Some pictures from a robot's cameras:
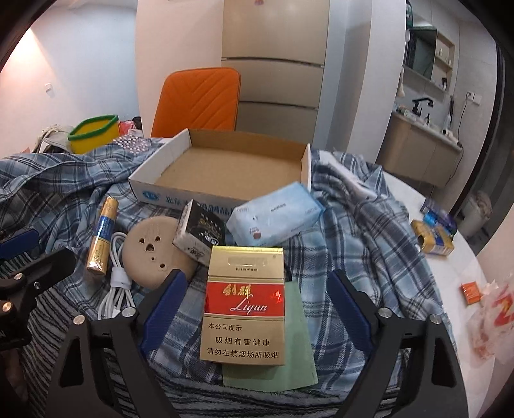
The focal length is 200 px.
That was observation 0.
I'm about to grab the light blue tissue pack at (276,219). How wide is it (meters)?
0.047
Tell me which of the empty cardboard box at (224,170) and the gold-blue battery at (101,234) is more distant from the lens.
empty cardboard box
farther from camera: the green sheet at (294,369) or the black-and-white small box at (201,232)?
black-and-white small box
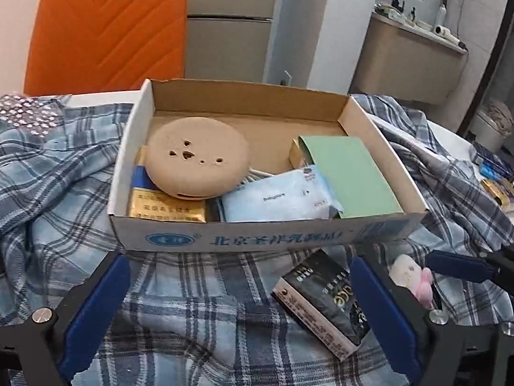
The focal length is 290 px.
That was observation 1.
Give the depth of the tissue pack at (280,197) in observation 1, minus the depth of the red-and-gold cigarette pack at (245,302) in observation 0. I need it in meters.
0.074
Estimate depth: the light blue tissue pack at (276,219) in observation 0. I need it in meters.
0.168
